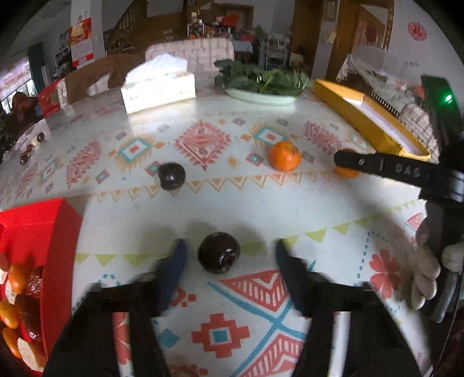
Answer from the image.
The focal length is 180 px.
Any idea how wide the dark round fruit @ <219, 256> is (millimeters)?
About 25 mm.
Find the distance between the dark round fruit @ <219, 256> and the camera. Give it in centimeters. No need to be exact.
About 11 cm.
